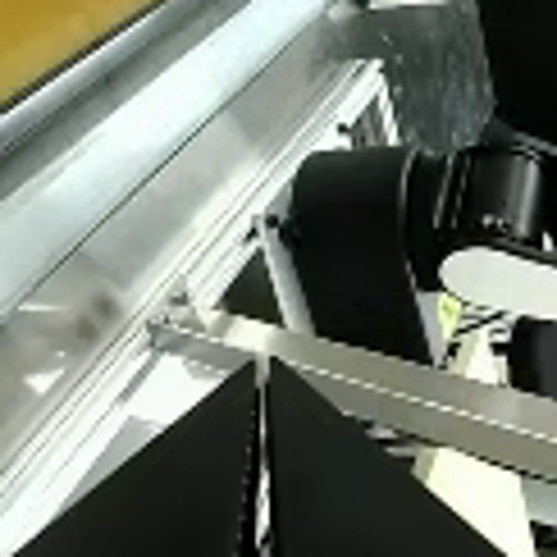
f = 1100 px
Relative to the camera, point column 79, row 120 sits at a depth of 19.8 in.
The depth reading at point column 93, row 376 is 19.3 in.
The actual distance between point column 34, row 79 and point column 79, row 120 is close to 1.2 in.
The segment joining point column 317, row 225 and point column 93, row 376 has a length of 7.8 in.
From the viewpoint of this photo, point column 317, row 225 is 25.2 in away.
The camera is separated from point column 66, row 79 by 19.6 in.
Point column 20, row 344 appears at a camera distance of 17.9 in.
